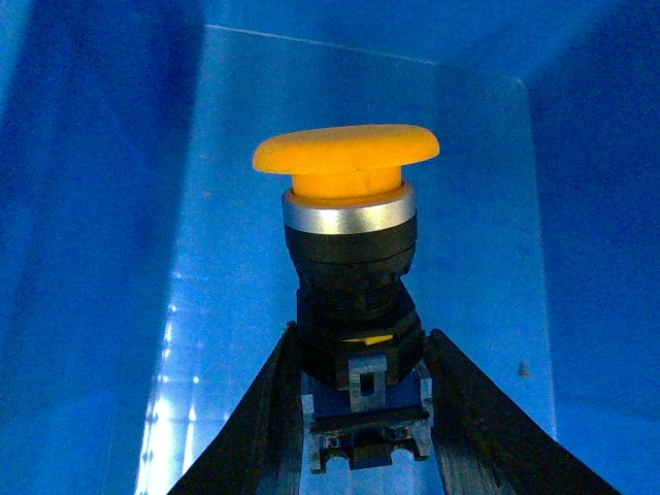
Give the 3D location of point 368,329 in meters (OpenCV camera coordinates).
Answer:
(0.008, 0.016, 0.085)

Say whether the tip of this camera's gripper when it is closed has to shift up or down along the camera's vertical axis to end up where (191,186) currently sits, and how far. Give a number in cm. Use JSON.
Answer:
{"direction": "up", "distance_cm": 6.8}

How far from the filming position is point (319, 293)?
86 millimetres

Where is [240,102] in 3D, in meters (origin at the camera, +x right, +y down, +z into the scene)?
(-0.066, -0.111, 0.302)

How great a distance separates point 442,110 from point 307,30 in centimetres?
12.3

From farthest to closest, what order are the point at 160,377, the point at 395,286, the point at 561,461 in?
the point at 160,377, the point at 395,286, the point at 561,461

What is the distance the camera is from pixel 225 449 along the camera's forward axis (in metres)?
0.066

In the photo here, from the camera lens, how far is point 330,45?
32.4 cm

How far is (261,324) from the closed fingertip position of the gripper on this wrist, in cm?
17.2

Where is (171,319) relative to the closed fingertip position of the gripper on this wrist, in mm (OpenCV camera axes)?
(-107, 19, 155)

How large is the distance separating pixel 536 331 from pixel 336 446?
0.254 metres

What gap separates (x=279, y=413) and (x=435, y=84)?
0.322m

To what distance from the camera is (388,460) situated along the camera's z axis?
0.302ft

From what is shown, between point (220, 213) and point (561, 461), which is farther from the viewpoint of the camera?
point (220, 213)

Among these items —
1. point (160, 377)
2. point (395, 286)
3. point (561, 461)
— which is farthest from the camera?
point (160, 377)

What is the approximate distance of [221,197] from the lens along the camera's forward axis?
280 millimetres

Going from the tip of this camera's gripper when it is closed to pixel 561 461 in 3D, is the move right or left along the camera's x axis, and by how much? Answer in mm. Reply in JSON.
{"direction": "right", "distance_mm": 28}

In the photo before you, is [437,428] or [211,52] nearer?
[437,428]

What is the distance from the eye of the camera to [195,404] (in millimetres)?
245

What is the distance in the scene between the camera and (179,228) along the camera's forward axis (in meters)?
0.270

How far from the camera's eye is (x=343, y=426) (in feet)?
0.281

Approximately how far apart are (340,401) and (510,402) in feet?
0.112

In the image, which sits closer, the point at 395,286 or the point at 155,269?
the point at 395,286

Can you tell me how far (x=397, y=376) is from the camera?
0.087 meters

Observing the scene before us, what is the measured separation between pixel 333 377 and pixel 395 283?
0.078 feet

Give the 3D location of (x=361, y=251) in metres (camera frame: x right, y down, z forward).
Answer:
(0.006, 0.000, 0.078)
